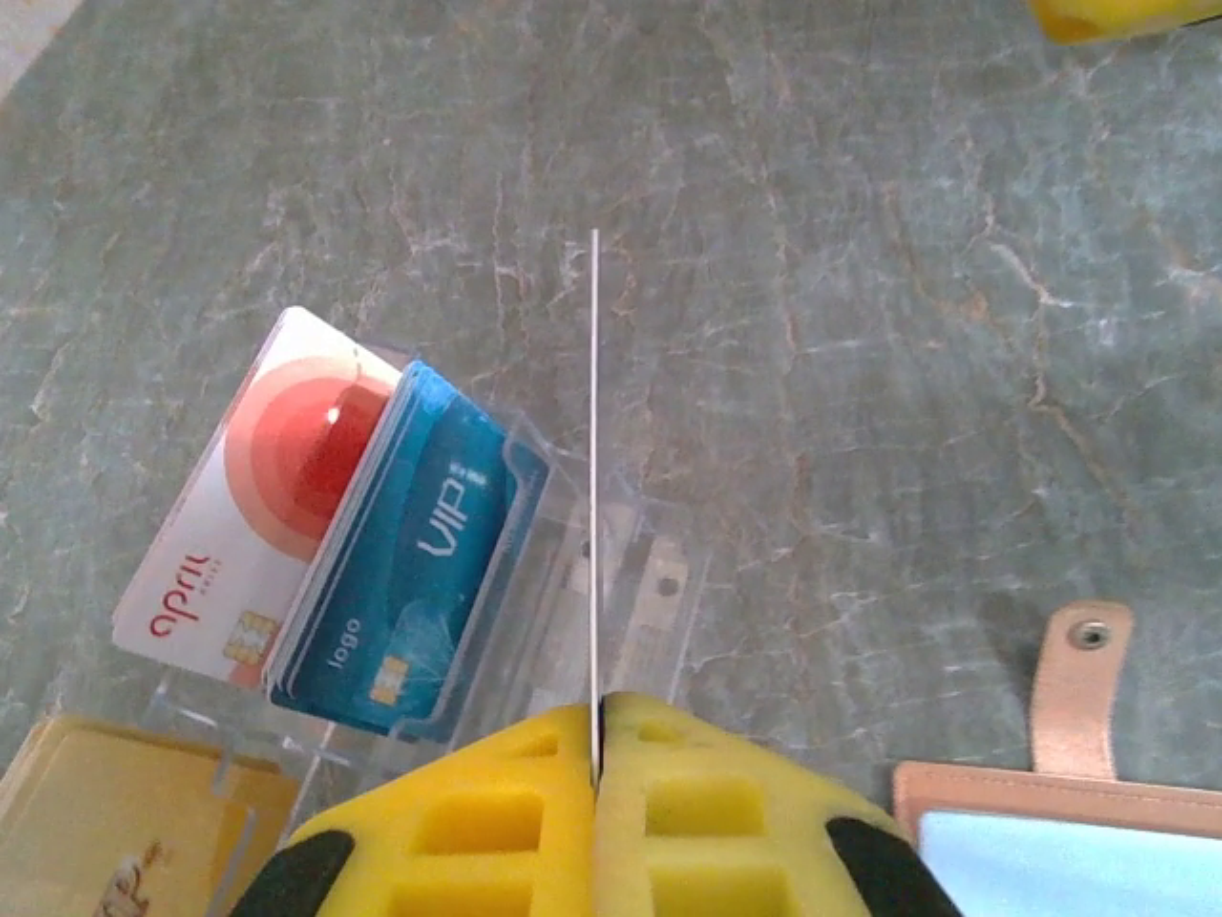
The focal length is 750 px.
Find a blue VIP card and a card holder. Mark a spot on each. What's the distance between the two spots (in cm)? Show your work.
Blue VIP card: pixel (371, 663), depth: about 18.2 cm
Card holder: pixel (1058, 839), depth: about 20.9 cm
Difference in the image plane: about 19.3 cm
Depth difference = 20.9 - 18.2 = 2.7 cm
Total distance = sqrt(difference in the image plane^2 + depth difference^2) = sqrt(19.3^2 + 2.7^2) = 19.5 cm
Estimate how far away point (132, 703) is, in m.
0.268
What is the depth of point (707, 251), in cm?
31.9
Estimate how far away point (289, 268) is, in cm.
34.7
